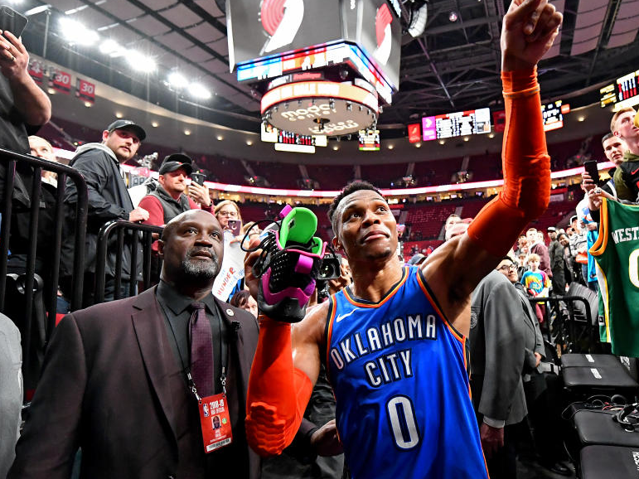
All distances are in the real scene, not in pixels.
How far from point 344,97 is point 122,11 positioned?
6673 mm

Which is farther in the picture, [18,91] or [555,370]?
[555,370]

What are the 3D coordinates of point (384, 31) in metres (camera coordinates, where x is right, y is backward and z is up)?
(1.29, -7.90, 4.04)

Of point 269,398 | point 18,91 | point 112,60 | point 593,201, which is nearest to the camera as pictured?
point 269,398

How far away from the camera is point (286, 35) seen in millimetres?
7156

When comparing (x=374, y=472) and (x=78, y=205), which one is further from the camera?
(x=78, y=205)

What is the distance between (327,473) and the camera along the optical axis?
123 inches

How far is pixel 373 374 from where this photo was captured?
1736 mm

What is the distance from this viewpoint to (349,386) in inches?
70.2

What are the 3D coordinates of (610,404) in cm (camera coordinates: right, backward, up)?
(250, -336, -141)

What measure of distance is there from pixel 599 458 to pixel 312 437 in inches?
74.2

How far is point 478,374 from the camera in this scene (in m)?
3.34

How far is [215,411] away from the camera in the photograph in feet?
6.66

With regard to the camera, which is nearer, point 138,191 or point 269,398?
point 269,398

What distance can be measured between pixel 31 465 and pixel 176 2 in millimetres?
11872

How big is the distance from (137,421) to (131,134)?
9.82 ft

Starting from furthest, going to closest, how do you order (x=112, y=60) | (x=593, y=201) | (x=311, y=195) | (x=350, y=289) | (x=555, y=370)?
(x=311, y=195), (x=112, y=60), (x=555, y=370), (x=593, y=201), (x=350, y=289)

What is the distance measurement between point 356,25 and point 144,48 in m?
10.1

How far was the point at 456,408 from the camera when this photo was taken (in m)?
1.66

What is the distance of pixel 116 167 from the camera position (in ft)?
12.0

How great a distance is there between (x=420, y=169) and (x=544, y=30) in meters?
30.9

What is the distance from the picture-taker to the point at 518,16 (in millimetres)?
1277

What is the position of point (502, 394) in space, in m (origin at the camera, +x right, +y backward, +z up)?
(1.33, -2.95, -1.12)
